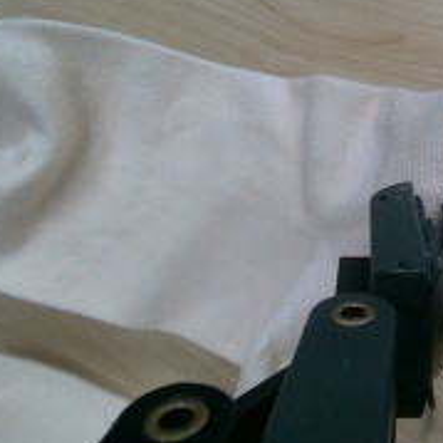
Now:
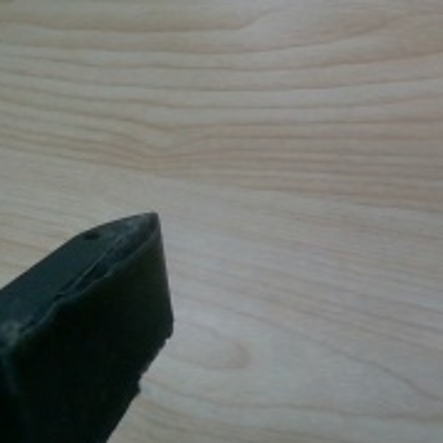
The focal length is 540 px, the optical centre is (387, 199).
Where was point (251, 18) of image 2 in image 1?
out of view
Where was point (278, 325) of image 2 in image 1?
out of view
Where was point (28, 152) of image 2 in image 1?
out of view
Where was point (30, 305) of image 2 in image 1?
on the gripper
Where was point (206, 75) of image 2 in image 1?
out of view
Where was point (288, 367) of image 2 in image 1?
out of view
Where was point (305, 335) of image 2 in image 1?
out of view
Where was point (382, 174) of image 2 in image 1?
out of view
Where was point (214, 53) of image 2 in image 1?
out of view
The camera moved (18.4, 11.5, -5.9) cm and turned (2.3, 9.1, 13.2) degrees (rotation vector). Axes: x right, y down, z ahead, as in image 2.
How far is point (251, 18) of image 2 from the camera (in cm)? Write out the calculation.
Match in image 1: out of view, so can't triangulate
Depth ≈ 21.0 cm
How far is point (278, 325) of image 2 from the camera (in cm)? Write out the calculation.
Match in image 1: out of view, so can't triangulate
Depth ≈ 13.0 cm
